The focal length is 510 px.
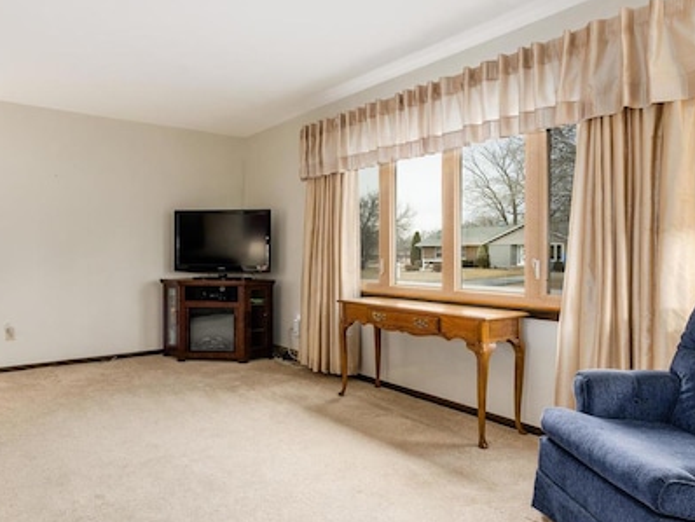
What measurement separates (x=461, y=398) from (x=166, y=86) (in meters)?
3.33

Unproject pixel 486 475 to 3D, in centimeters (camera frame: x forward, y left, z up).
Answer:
(262, -66, -105)

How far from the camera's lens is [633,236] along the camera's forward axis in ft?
8.87

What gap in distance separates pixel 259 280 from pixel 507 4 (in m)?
3.33

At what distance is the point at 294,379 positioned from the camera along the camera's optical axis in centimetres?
439

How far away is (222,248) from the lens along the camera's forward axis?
5197 millimetres

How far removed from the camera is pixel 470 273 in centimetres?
367

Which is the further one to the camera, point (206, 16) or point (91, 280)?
point (91, 280)

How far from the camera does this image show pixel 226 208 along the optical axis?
573 cm

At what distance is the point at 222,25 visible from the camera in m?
3.03

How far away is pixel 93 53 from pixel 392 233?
8.52 ft

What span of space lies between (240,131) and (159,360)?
2665 millimetres

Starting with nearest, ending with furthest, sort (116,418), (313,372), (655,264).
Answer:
1. (655,264)
2. (116,418)
3. (313,372)

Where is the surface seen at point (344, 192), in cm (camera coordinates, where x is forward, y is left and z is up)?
(436, 5, 58)

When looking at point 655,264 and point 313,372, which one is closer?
point 655,264

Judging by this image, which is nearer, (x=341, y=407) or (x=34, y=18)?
(x=34, y=18)

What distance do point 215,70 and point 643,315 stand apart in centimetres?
315

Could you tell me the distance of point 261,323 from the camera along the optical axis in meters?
5.20

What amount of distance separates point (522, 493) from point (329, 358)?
2240 millimetres

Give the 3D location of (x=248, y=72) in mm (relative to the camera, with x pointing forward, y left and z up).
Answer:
(3848, 778, 1455)

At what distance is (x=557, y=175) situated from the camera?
3183 millimetres

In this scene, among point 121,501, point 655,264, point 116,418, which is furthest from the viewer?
point 116,418

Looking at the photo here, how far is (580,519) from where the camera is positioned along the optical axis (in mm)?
1962
